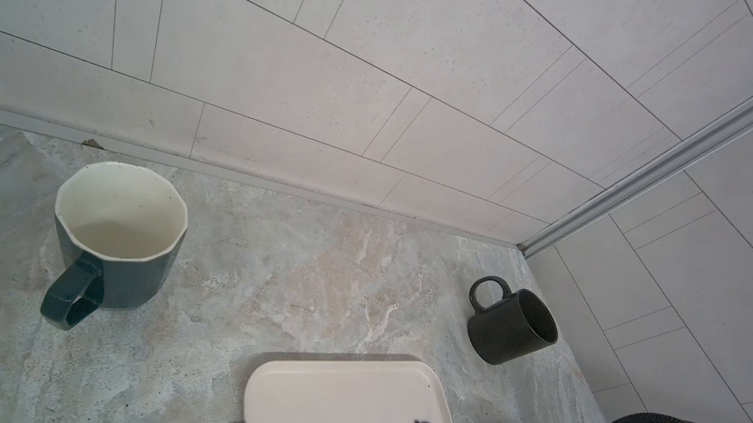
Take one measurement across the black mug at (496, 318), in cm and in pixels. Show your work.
Physical span ≈ 11.8 cm
Opposite edges: (467, 329), (541, 302)
Apparent span = √((541 − 467)² + (329 − 302)²) = 79 px
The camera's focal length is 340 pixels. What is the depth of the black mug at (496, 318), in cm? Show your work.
Distance = focal length × physical span / apparent span = 340 × 11.8 / 79 = 50.8 cm
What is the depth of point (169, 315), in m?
0.341
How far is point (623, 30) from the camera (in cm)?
43.6
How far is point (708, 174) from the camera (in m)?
0.621
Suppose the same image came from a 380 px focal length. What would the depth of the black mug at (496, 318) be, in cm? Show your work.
Distance = focal length × physical span / apparent span = 380 × 11.8 / 79 = 56.8 cm
